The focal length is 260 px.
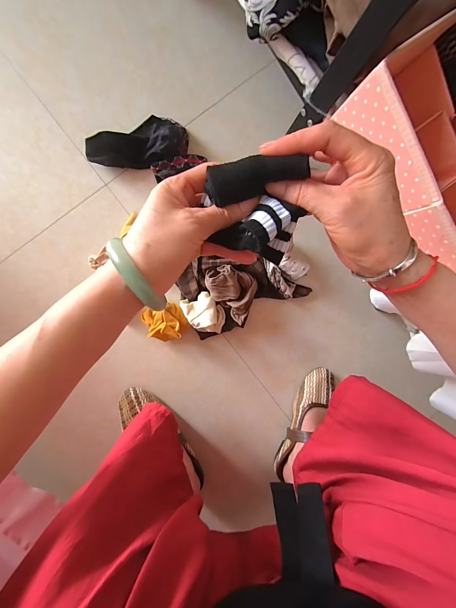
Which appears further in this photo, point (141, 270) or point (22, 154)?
point (22, 154)

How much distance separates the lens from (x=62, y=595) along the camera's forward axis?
0.159m

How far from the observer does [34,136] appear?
0.445 meters

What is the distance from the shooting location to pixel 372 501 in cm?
27.1

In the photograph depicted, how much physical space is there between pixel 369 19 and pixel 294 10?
0.360ft

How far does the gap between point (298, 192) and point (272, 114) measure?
14.40 inches

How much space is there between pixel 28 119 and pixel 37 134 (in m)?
0.024

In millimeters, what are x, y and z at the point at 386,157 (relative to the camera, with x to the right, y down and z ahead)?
(110, -101, 183)

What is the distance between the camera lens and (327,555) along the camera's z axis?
0.910 feet

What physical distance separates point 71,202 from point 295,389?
554 mm

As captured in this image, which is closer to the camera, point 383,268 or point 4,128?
point 383,268

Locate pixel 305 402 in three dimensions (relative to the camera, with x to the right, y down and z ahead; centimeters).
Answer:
(15.3, 19.6, 52.3)

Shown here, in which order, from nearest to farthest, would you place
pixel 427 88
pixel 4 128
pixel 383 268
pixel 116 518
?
pixel 383 268, pixel 116 518, pixel 427 88, pixel 4 128

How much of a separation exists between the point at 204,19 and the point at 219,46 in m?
0.052

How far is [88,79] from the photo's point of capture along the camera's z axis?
44.5 cm

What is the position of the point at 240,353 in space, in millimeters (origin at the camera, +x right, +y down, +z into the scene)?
(24, 100, 536)

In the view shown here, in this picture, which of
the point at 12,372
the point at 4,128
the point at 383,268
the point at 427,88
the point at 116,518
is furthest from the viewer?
the point at 4,128

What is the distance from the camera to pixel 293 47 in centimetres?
32.3

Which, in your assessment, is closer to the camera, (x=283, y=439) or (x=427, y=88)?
(x=427, y=88)

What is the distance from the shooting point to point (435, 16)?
250 millimetres

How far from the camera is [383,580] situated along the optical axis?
0.232 meters

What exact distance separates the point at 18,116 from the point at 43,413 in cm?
50.1

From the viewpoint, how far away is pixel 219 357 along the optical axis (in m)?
0.528
